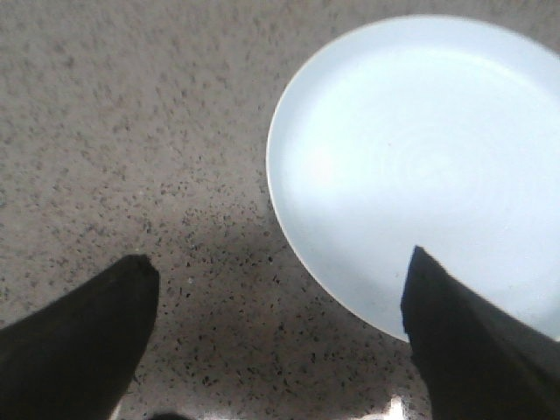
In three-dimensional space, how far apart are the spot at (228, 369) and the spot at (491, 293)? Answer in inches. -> About 5.1 inches apart.
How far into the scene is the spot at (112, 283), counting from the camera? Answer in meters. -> About 0.090 meters from the camera.
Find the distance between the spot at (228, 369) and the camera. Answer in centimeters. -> The camera is 19.6 centimeters from the spot at (228, 369).
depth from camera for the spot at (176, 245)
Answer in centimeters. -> It's 21.7 centimeters away.
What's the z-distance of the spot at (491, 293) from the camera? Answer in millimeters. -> Looks like 206 millimeters.
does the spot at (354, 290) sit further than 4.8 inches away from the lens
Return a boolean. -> true
